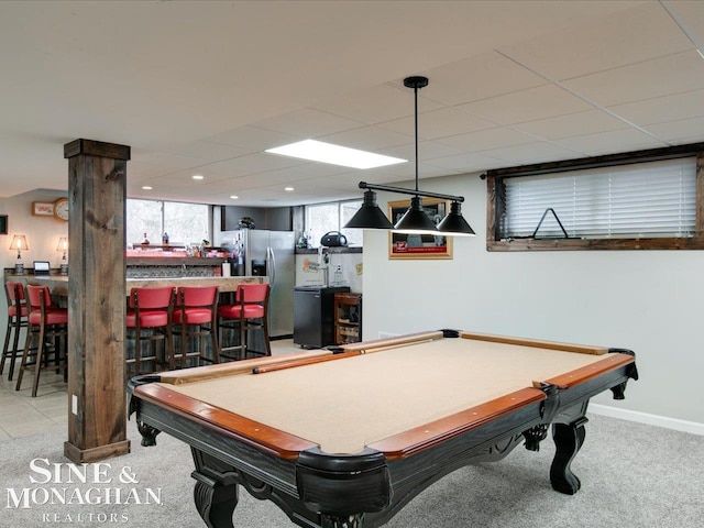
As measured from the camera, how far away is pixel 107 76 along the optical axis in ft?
7.07

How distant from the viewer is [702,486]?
10.2 feet

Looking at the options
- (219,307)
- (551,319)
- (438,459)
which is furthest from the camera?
(219,307)

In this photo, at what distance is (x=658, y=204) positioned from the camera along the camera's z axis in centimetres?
434

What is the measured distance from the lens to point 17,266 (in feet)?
21.9

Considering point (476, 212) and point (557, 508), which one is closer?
point (557, 508)

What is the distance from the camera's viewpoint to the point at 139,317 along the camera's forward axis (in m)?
4.91

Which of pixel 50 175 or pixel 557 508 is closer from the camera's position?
pixel 557 508

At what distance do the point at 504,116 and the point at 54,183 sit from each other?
446cm

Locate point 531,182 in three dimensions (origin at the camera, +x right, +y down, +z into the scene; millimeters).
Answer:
(1767, -805, 5094)

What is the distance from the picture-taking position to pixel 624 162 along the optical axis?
4.38 m

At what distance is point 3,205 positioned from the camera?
6664 mm

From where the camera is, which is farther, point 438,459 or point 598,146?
point 598,146

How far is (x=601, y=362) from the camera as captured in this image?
9.48ft

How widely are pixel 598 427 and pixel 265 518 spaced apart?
9.53 feet

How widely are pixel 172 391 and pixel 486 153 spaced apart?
3226 millimetres

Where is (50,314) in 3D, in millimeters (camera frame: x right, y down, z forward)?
(-2998, 497, 5148)

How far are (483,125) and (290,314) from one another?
582cm

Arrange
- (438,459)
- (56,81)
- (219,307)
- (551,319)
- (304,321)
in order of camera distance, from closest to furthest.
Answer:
(438,459) → (56,81) → (551,319) → (219,307) → (304,321)

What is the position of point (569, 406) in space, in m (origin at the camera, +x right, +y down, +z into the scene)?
(1.04, 0.68, 2.48)

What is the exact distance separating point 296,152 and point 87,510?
288 cm

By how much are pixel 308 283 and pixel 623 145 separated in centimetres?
543

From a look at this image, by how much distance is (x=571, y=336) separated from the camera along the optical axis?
4.71 meters
